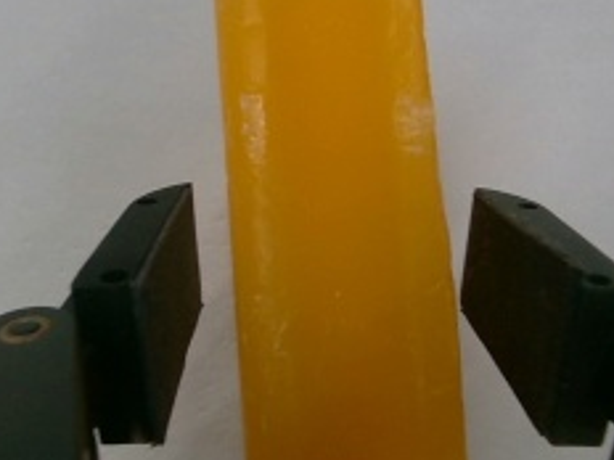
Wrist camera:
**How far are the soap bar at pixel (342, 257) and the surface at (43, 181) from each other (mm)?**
~102 millimetres.

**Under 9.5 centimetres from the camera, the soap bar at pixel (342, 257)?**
Yes.

